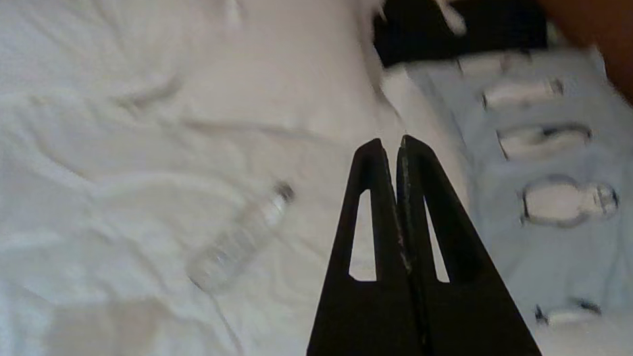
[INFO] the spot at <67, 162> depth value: 34 inches
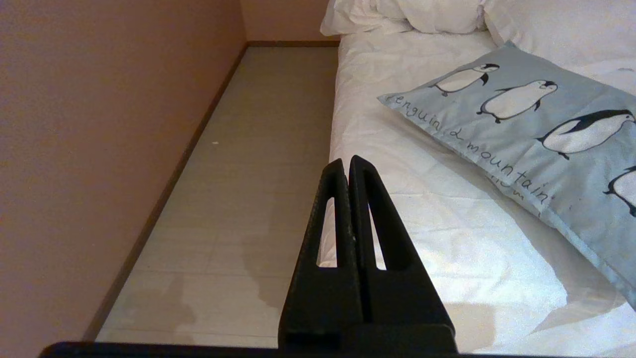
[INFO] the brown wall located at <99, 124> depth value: 38 inches
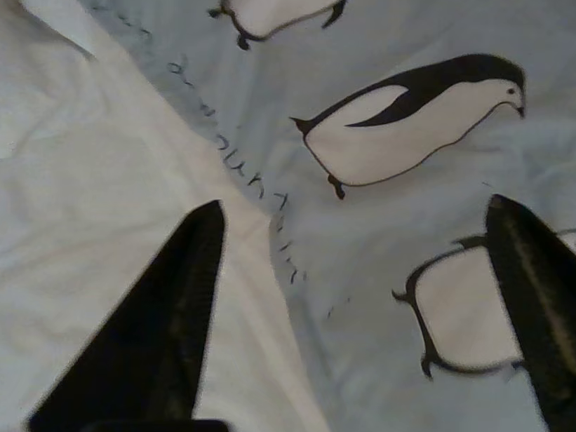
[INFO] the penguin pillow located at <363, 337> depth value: 10 inches
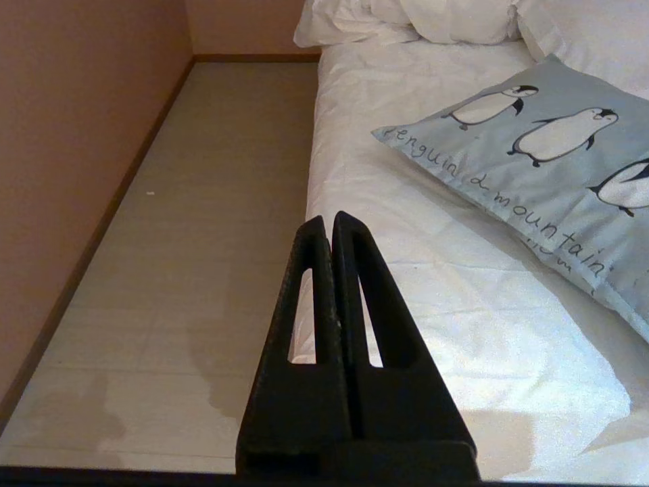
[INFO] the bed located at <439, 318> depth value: 21 inches
